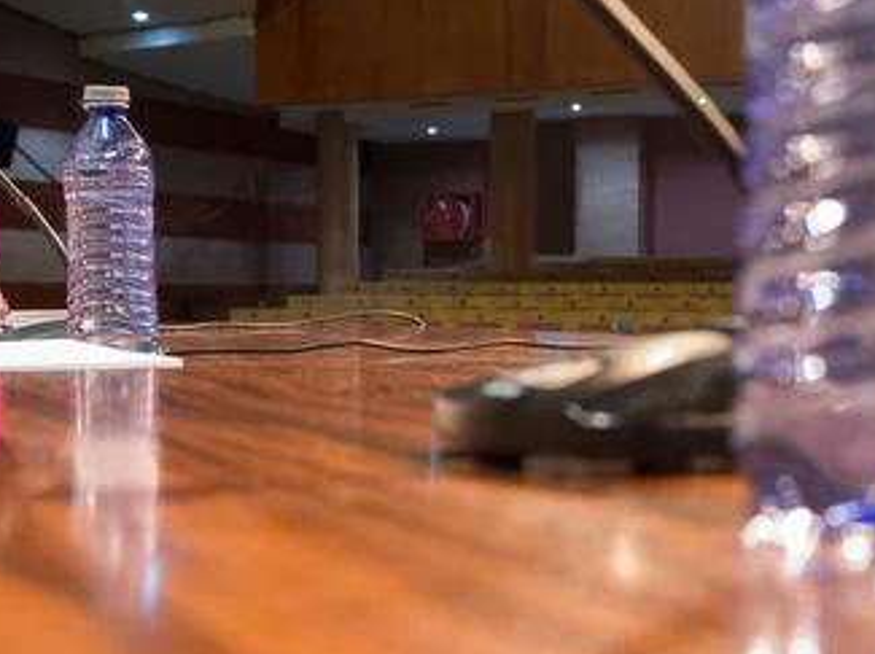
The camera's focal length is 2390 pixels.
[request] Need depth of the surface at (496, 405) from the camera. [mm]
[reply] 1185 mm
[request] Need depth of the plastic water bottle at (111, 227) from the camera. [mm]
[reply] 2135 mm
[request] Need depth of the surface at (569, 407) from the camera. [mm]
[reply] 1175 mm
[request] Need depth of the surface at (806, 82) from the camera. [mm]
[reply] 1099 mm
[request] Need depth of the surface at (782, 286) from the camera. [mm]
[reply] 1100 mm
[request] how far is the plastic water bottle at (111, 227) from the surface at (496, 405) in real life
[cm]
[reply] 102.3 cm
